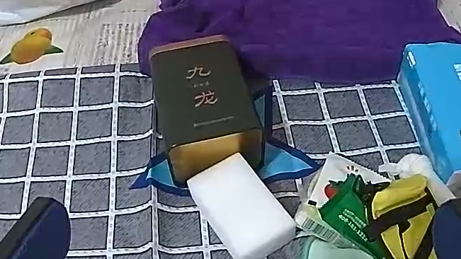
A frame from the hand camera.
With respect to the white sponge block at [234, 200], is the purple towel at [316, 18] on the right or the left as seen in the photo? right
Relative to where the white sponge block at [234, 200] is in the frame, is the purple towel at [316, 18] up or down? up
which direction in depth does the white sponge block at [234, 200] travel to get to the purple towel at [316, 18]: farther from the camera or closer to it? farther
Is the white sponge block at [234, 200] too wide for gripper fingers that max out at 10 centimetres? (yes/no) no
